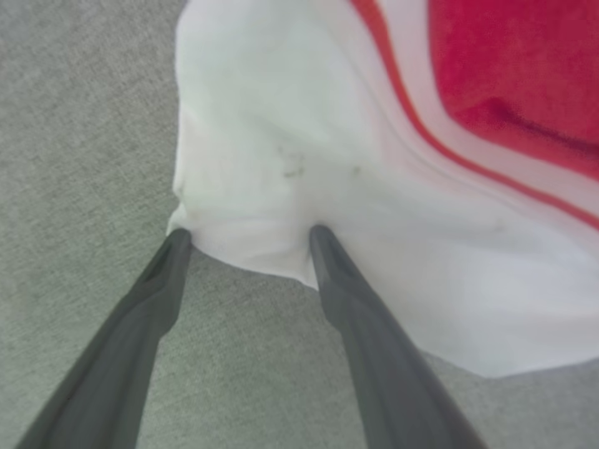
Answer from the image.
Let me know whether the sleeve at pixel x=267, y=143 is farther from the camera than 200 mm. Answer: no
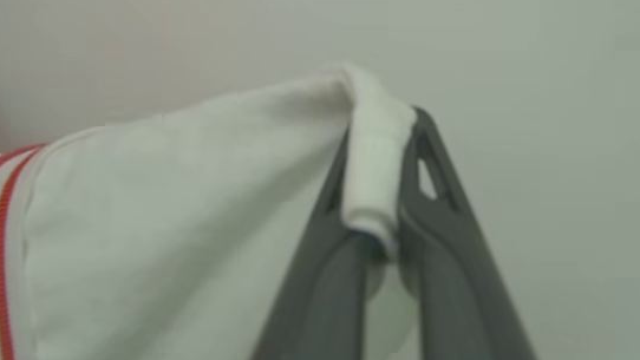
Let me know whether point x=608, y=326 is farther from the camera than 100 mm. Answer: yes
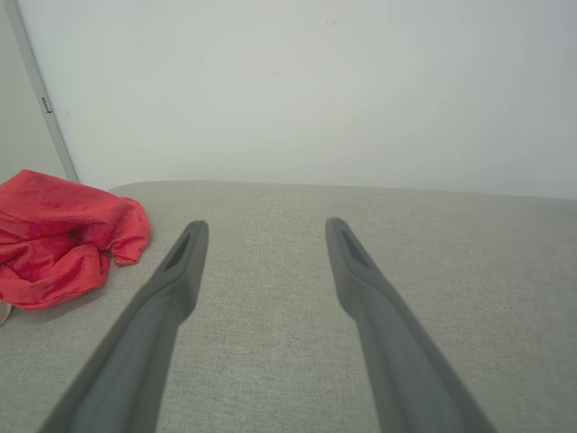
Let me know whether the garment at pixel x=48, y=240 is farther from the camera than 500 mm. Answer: no
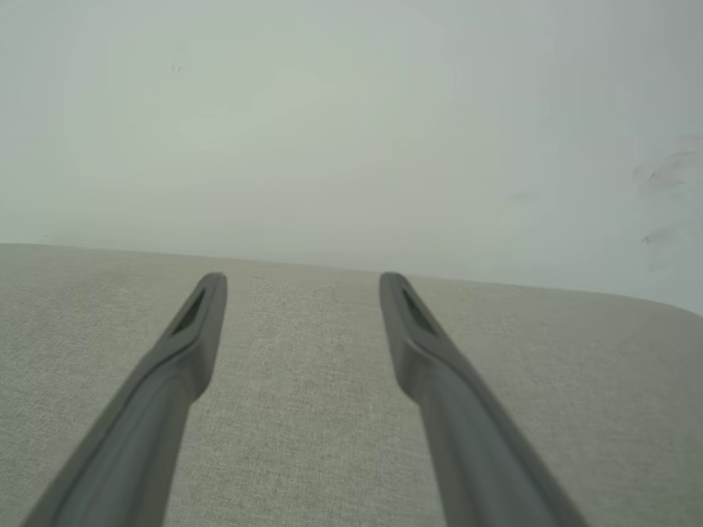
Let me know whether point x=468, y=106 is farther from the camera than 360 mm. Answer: yes
